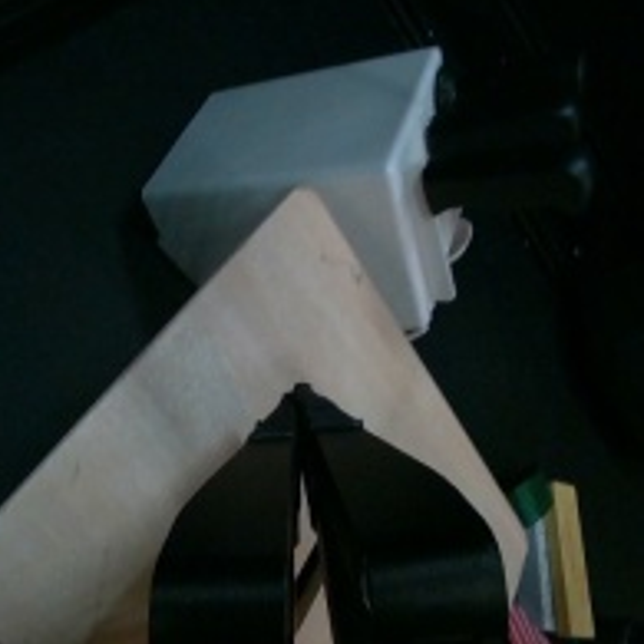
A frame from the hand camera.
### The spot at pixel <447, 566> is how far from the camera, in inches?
2.9

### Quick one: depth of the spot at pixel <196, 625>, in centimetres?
6.8

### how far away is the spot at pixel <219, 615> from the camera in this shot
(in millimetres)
68

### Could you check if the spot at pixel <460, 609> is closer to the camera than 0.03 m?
no

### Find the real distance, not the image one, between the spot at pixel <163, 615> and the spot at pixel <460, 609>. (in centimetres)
4.1

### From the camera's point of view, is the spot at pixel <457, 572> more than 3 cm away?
yes

